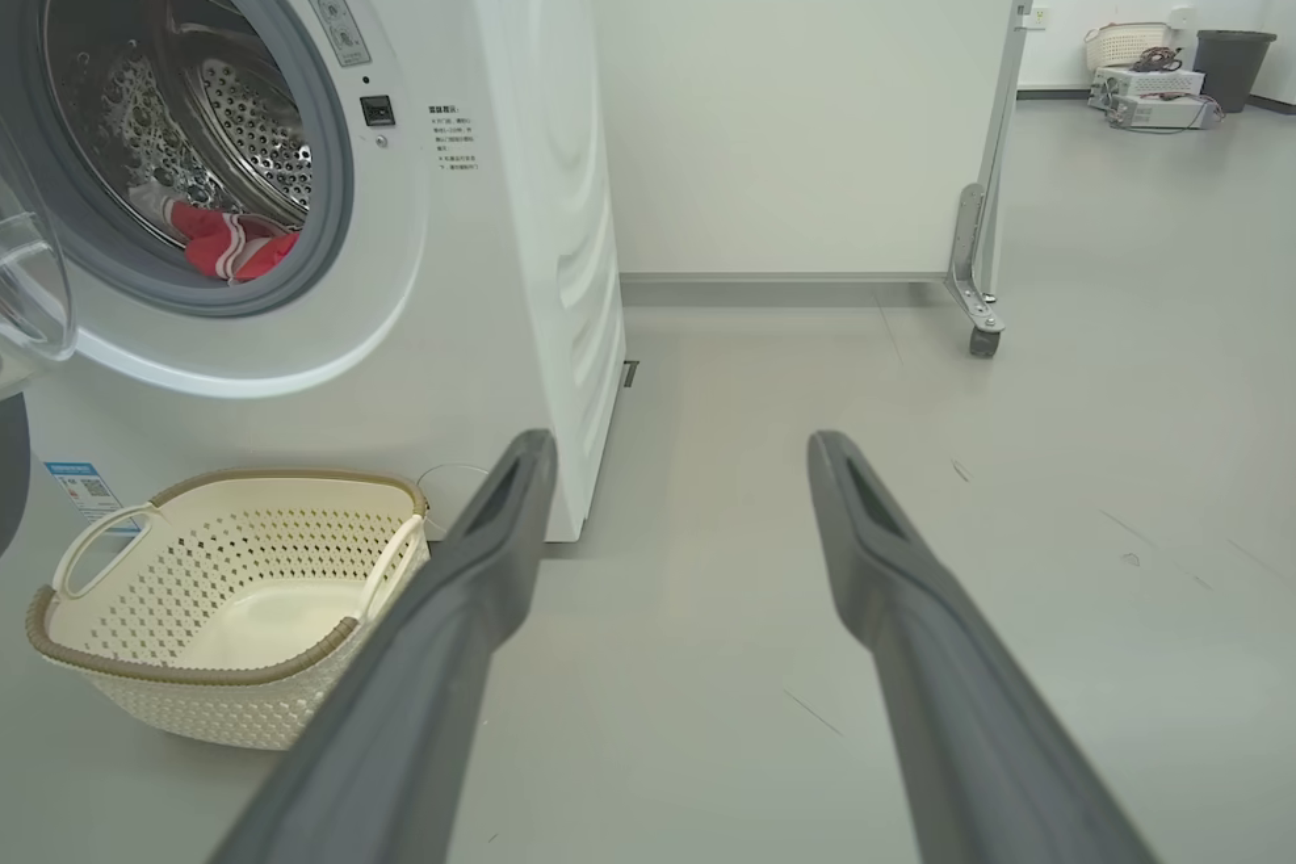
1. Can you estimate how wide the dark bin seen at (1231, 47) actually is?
24.0 cm
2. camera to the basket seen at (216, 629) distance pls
64.6 cm
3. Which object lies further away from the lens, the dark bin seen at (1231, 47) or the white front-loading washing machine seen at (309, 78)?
The dark bin
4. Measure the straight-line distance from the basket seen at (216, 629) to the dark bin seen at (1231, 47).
339.0 cm
